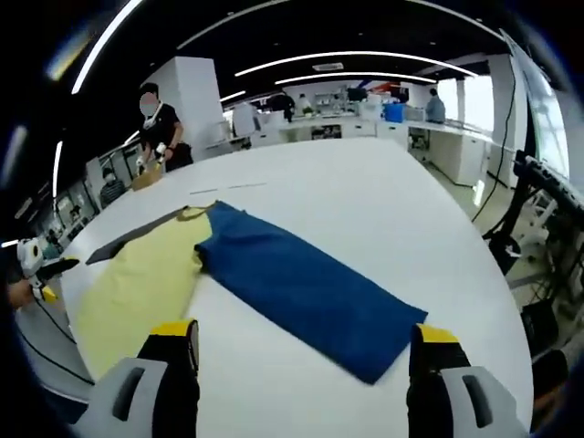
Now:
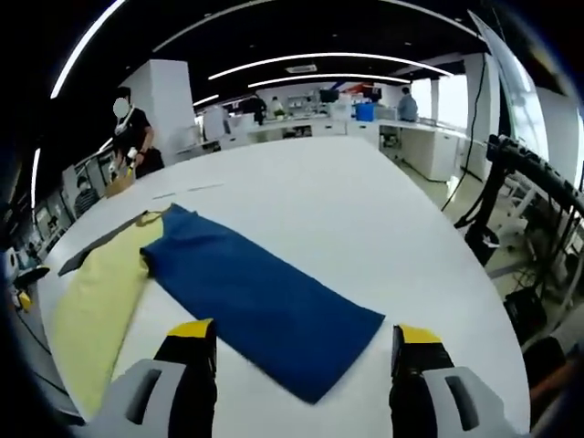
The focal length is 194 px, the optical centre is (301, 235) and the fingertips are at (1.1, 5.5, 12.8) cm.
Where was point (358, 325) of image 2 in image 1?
[404, 319]
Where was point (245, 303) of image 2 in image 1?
[304, 298]
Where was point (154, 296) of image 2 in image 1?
[209, 291]
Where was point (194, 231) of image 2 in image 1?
[246, 229]
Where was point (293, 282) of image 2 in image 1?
[345, 280]
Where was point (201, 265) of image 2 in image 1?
[258, 263]
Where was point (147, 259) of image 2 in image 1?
[201, 255]
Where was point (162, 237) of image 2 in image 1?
[214, 234]
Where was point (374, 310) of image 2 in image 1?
[417, 307]
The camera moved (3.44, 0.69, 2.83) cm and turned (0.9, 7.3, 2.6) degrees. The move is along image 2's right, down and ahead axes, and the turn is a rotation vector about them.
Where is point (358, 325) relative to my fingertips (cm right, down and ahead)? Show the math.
Same point in image 1: (404, 319)
Lens distortion: too large to triangulate
Depth ≈ 13.6 cm
Right of the camera ≈ 4.5 cm
Down from the camera ≈ 7.0 cm
From the fingertips = (right, down, depth) − fingertips = (4.5, 7.0, 13.6) − (1.1, 5.5, 12.8) = (3.4, 1.5, 0.8) cm
Would the fingertips close on that exact spot? maybe
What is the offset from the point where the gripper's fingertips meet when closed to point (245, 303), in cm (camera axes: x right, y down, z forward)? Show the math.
Same point in image 1: (304, 298)
Lens distortion: too large to triangulate
Depth ≈ 16.4 cm
Right of the camera ≈ -5.1 cm
Down from the camera ≈ 6.2 cm
From the fingertips = (right, down, depth) − fingertips = (-5.1, 6.2, 16.4) − (1.1, 5.5, 12.8) = (-6.2, 0.7, 3.6) cm
Would the fingertips close on that exact spot? no
